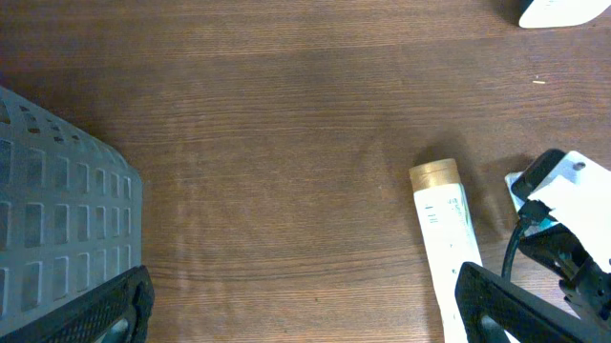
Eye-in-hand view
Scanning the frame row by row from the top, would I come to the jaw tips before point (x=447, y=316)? Yes.
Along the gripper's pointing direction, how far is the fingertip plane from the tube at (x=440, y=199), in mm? 192 millimetres or so.
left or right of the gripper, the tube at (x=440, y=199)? Hmm, right.
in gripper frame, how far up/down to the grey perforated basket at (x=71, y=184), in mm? Move the gripper 33 millimetres down.
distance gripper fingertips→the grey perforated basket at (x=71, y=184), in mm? About 212 millimetres.
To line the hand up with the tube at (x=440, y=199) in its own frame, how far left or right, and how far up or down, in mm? The gripper should go 132 millimetres right and 86 millimetres down.
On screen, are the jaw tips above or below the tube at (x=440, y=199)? In the picture, the jaw tips are below the tube at (x=440, y=199).
